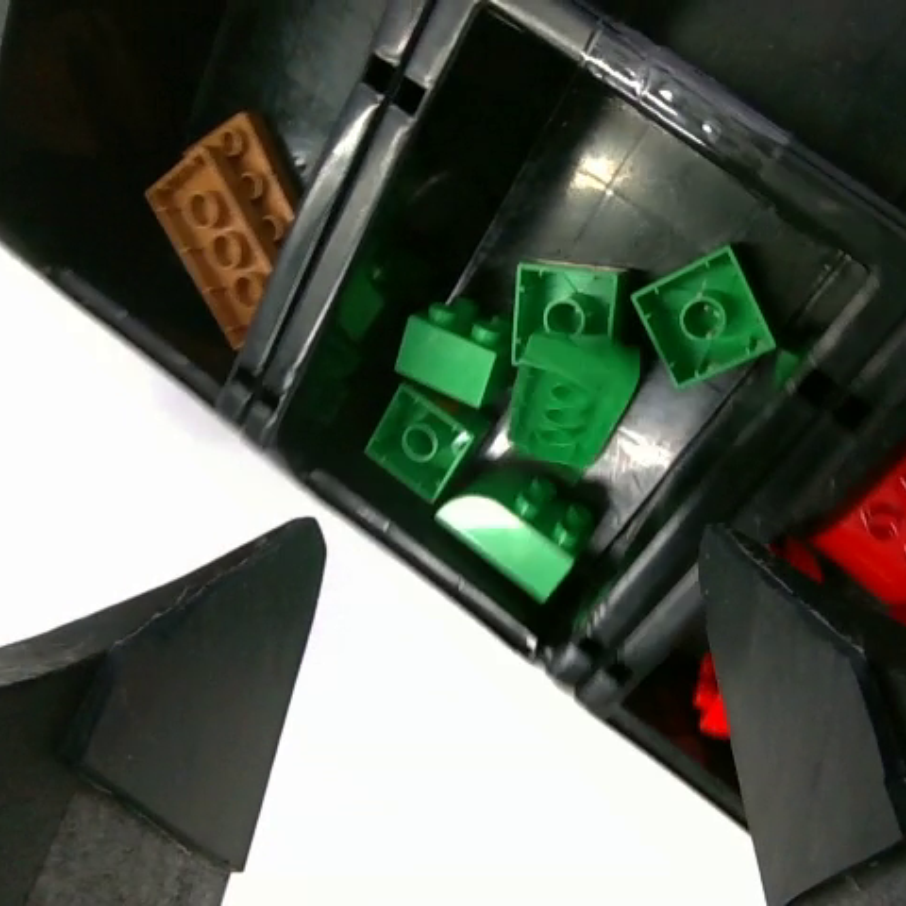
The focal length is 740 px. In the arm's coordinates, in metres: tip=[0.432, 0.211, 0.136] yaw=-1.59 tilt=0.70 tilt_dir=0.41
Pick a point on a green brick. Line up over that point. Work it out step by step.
Green brick: pixel (570, 301)
Spot straight below the gripper: (631, 428)
Gap right in the image ≈ -0.014 m
Gap up in the image ≈ 0.043 m
Image right, in the arm's axes = (cos(yaw), sin(yaw)) = (cos(-1.59), sin(-1.59)) = (-0.019, -1.000)
Image up, in the arm's axes = (-sin(yaw), cos(yaw)) = (1.000, -0.019)
Move = gap right × image right + gap up × image up = -0.014 × (-0.019, -1.000) + 0.043 × (1.000, -0.019) = (0.043, 0.013) m
Target = tip + move = (0.432, 0.211) + (0.043, 0.013) = (0.475, 0.224) m
Distance to move = √(0.043² + 0.013²) = 0.045 m
Lined up already (within 0.02 m)? 0.045 ≥ 0.02, so no
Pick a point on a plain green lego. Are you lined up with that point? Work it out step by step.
Plain green lego: pixel (701, 316)
Spot straight below the gripper: (631, 428)
Gap right in the image ≈ 0.023 m
Gap up in the image ≈ 0.039 m
Image right, in the arm's axes = (cos(yaw), sin(yaw)) = (cos(-1.59), sin(-1.59)) = (-0.019, -1.000)
Image up, in the arm's axes = (-sin(yaw), cos(yaw)) = (1.000, -0.019)
Move = gap right × image right + gap up × image up = 0.023 × (-0.019, -1.000) + 0.039 × (1.000, -0.019) = (0.039, -0.024) m
Target = tip + move = (0.432, 0.211) + (0.039, -0.024) = (0.471, 0.187) m
Distance to move = √(0.039² + (-0.024)²) = 0.046 m
Lined up (within 0.02 m)? 0.046 ≥ 0.02, so no
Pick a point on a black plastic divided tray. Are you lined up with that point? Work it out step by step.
Black plastic divided tray: pixel (882, 155)
Spot straight below the gripper: (631, 428)
Gap right in the image ≈ 0.069 m
Gap up in the image ≈ 0.084 m
Image right, in the arm's axes = (cos(yaw), sin(yaw)) = (cos(-1.59), sin(-1.59)) = (-0.019, -1.000)
Image up, in the arm's axes = (-sin(yaw), cos(yaw)) = (1.000, -0.019)
Move = gap right × image right + gap up × image up = 0.069 × (-0.019, -1.000) + 0.084 × (1.000, -0.019) = (0.083, -0.071) m
Target = tip + move = (0.432, 0.211) + (0.083, -0.071) = (0.515, 0.140) m
Distance to move = √(0.083² + (-0.071)²) = 0.109 m
Lined up (within 0.02 m)? 0.109 ≥ 0.02, so no
